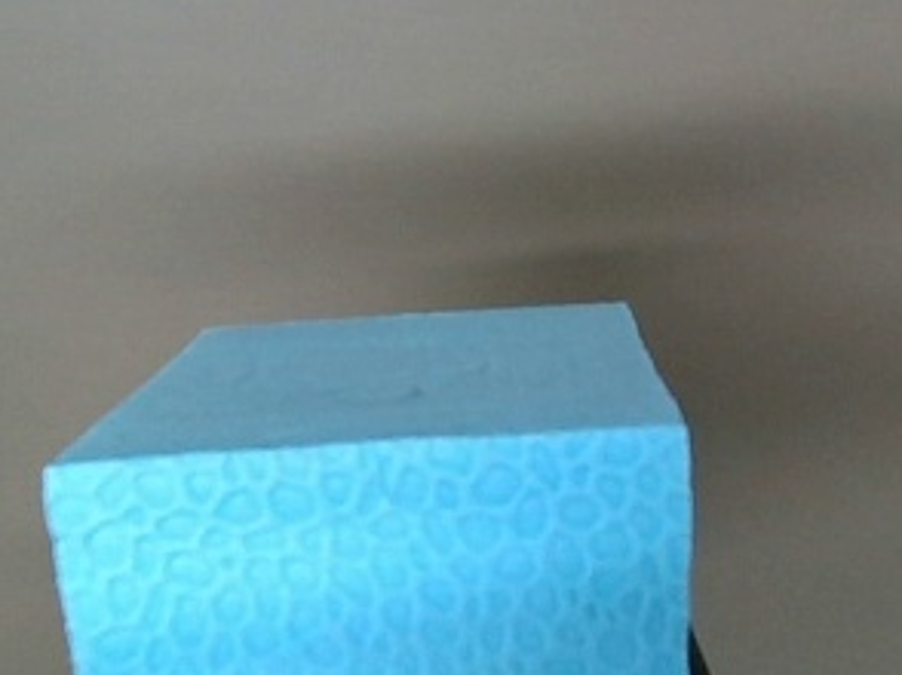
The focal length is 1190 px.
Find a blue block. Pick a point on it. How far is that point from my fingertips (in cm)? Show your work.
Where the fingertips would meet: at (425, 653), depth ~ 16.4 cm
Blue block: at (372, 556), depth ~ 11.3 cm
Forward = object depth - fingertip depth = 11.3 - 16.4 = -5.1 cm
Right of the fingertips ~ -0.2 cm
Down from the fingertips ~ -2.9 cm
Total distance = sqrt(forward**2 + right**2 + down**2) = sqrt((-5.1)**2 + (-0.2)**2 + (-2.9)**2) = 5.9 cm
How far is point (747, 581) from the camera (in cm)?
34.9
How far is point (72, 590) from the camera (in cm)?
11.2
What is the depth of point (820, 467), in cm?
34.4
